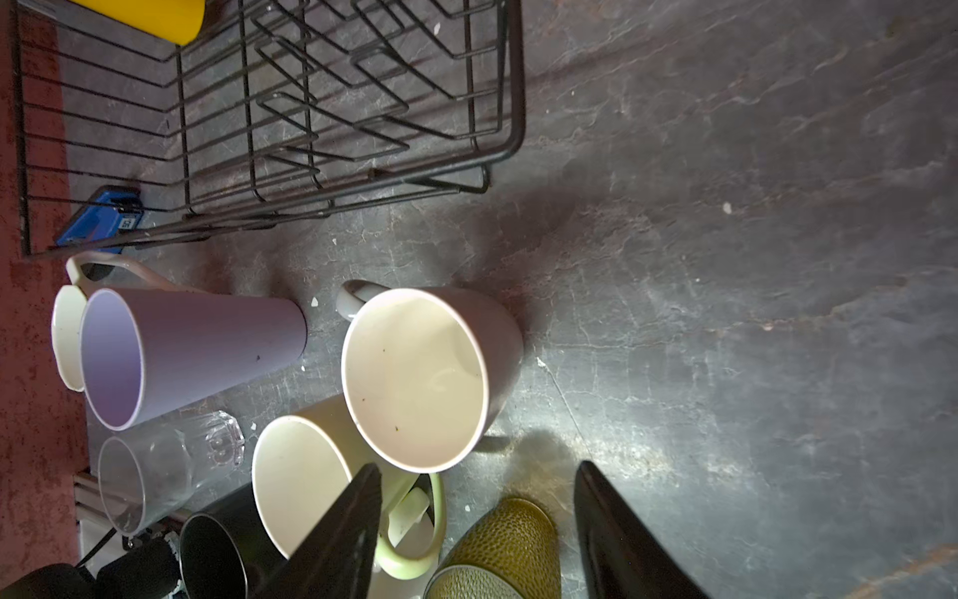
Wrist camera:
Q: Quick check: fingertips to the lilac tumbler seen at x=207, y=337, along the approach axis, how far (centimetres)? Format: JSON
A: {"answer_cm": 14.0}
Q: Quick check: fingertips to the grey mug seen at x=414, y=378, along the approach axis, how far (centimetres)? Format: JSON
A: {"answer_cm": 10.6}
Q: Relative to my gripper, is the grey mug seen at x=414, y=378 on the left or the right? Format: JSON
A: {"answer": "left"}
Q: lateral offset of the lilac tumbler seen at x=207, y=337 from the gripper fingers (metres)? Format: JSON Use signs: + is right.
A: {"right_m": -0.186}
